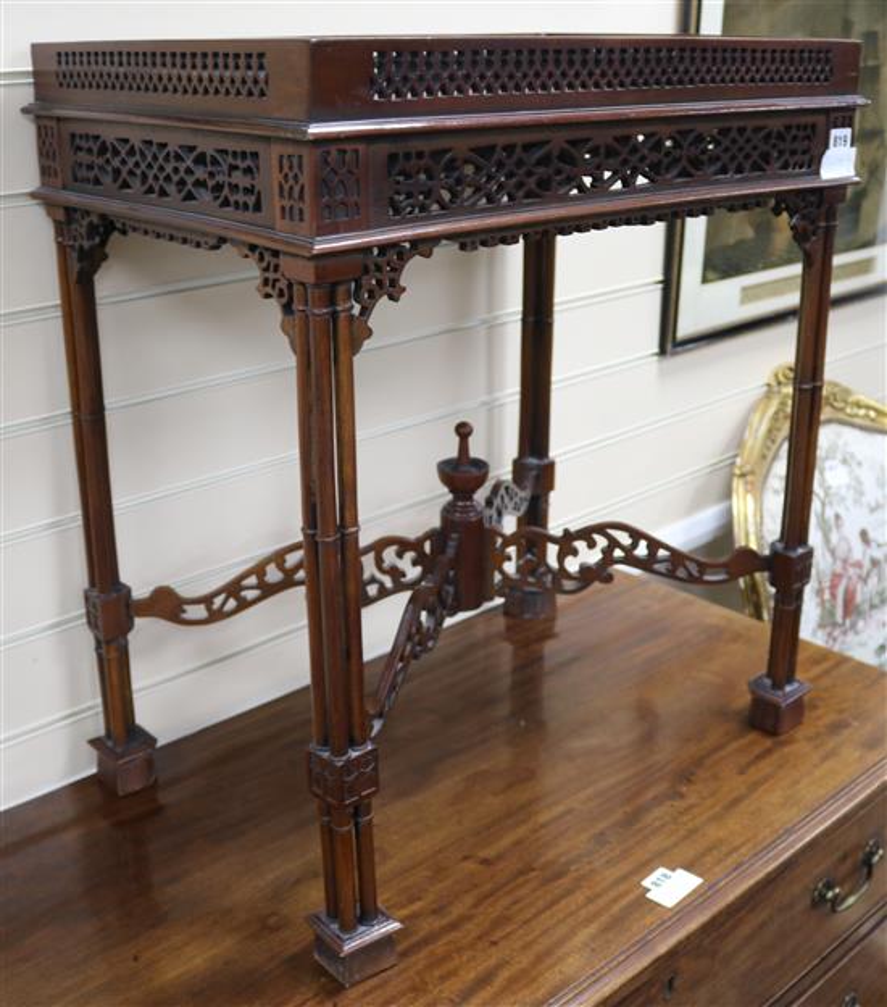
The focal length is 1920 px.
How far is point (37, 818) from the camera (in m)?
1.845
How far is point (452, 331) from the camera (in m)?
2.140
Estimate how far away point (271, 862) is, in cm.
176.4
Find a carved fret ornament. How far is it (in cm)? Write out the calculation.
Position in the image: (602, 557)
Edge pixels: (492, 557), (766, 564)
Apparent size = √((766 - 492)² + (564 - 557)²) = 274 px
True size ≈ 28.2 cm
Depth = focal length · true size / apparent size = 1920 · 28.2 / 274 = 197.6 cm
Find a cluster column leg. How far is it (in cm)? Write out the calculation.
Position in the image: (336, 641)
Edge pixels: (321, 288), (355, 980)
Apparent size = √((355 - 321)² + (980 - 288)²) = 693 px
True size ≈ 54.9 cm
Depth = focal length · true size / apparent size = 1920 · 54.9 / 693 = 152.1 cm
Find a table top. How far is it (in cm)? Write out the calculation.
Position in the image: (433, 133)
Edge pixels: (39, 146), (852, 120)
Apparent size = √((852 - 39)² + (146 - 120)²) = 813 px
True size ≈ 64.2 cm
Depth = focal length · true size / apparent size = 1920 · 64.2 / 813 = 151.6 cm
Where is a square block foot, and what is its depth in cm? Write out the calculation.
Position in the image: (355, 948)
Edge pixels: (315, 948), (395, 948)
Apparent size = 395 - 315 = 80 px
True size ≈ 6.8 cm
Depth = focal length · true size / apparent size = 1920 · 6.8 / 80 = 163.2 cm
